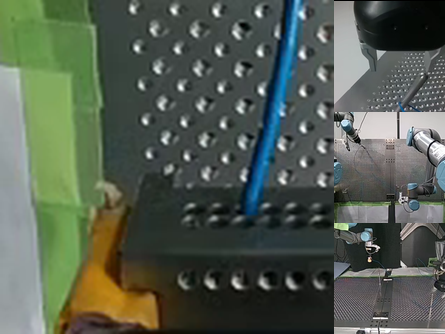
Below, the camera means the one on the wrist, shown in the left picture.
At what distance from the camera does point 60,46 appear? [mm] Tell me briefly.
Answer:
Its depth is about 419 millimeters.
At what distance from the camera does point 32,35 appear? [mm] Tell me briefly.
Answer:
Its depth is about 419 millimeters.
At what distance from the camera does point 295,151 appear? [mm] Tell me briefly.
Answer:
Its depth is about 420 millimeters.
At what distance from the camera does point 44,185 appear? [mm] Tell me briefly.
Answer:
Its depth is about 467 millimeters.
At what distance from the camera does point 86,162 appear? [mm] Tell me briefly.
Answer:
Its depth is about 453 millimeters.
